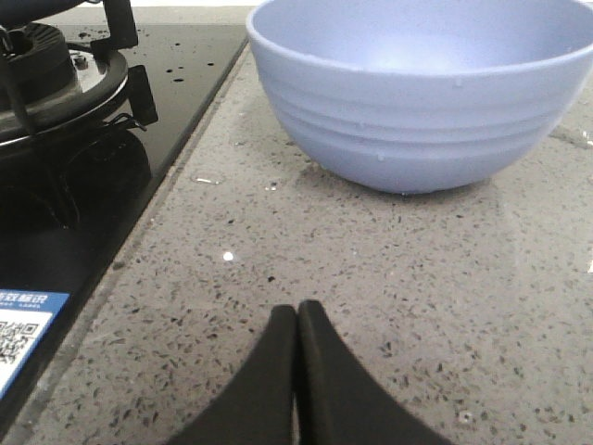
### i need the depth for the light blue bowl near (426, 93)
0.152 metres

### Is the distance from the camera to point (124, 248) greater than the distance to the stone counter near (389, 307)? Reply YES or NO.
YES

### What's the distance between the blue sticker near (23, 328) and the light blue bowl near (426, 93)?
0.156 metres

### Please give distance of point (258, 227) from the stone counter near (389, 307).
0.069 metres

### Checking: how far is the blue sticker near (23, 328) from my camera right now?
0.153 metres

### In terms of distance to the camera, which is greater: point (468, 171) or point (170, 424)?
point (468, 171)

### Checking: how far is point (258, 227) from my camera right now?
0.202 metres

